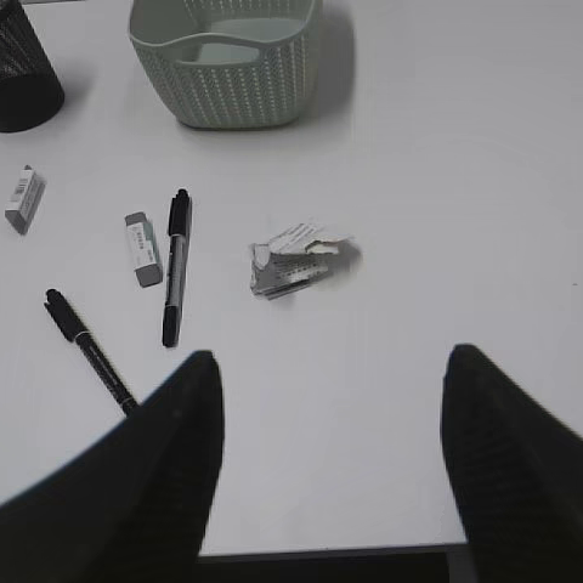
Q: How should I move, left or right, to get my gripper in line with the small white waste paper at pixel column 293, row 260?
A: That's left.
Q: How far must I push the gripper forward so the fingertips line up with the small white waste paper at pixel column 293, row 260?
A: The small white waste paper at pixel column 293, row 260: 278 millimeters.
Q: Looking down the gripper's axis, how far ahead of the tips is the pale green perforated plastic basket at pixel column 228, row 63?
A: Roughly 378 millimeters ahead of the tips.
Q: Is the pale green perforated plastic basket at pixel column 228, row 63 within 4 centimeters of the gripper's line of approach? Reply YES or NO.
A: NO
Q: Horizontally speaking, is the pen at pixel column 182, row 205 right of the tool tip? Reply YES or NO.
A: NO
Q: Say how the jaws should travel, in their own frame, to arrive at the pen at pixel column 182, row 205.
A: In gripper coordinates, the offset from the fingertips to the pen at pixel column 182, row 205 is 110 millimeters to the left, 72 millimeters down and 339 millimeters forward.
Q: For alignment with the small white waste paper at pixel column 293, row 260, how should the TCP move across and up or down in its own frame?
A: To line the gripper up with the small white waste paper at pixel column 293, row 260 in its own frame, it should move 23 millimeters to the left and 92 millimeters down.
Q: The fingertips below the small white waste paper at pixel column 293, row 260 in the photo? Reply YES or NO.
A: YES.
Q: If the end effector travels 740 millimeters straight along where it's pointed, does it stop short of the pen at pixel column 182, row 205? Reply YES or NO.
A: NO
